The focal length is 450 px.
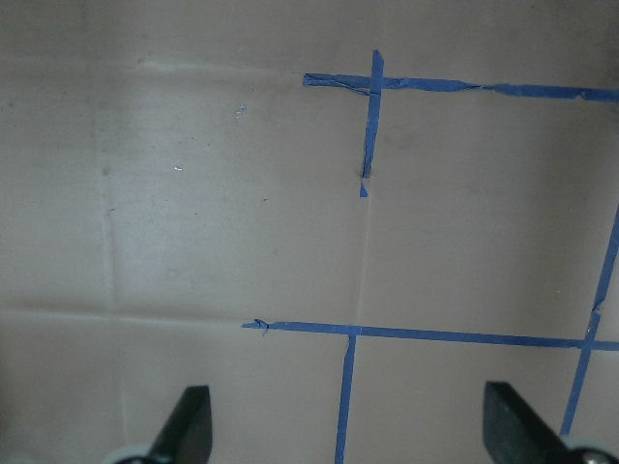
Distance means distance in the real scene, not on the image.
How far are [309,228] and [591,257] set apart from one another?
274 mm

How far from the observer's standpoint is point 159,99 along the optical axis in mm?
403

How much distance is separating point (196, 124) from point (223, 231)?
103mm

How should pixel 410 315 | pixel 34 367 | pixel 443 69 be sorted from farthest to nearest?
pixel 34 367, pixel 410 315, pixel 443 69

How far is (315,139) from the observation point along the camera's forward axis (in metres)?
0.410

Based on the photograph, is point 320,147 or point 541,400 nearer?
point 320,147

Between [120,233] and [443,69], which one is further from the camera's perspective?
[120,233]

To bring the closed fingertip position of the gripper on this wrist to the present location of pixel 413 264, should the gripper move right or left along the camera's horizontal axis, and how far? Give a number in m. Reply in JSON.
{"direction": "right", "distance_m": 0.088}

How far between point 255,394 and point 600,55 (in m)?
0.461

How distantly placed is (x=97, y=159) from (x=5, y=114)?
0.298 feet

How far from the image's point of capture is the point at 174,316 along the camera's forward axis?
46.4cm

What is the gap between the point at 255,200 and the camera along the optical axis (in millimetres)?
427

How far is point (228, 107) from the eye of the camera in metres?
0.404

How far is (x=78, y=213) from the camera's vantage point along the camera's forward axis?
17.14 inches

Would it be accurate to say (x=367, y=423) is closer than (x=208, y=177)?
No

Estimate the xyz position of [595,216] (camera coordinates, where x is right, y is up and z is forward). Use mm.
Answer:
(267, 15, 422)

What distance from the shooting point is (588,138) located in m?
0.403

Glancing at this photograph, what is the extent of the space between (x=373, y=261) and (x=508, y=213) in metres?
0.134

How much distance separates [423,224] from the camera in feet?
1.408

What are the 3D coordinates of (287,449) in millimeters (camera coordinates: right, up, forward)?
(-27, -246, 506)

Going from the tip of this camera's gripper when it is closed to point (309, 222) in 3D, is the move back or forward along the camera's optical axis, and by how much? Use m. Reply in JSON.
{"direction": "forward", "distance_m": 0.272}

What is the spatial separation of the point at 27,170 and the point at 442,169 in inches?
15.34

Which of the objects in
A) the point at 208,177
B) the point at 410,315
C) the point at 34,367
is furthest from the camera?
the point at 34,367

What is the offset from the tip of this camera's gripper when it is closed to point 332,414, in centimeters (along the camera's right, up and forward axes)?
(1.1, -14.2, 33.1)

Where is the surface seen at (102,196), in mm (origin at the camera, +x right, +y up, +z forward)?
(-200, 34, 430)

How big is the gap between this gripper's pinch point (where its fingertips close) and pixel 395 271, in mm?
292

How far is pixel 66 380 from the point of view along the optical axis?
1.606 ft
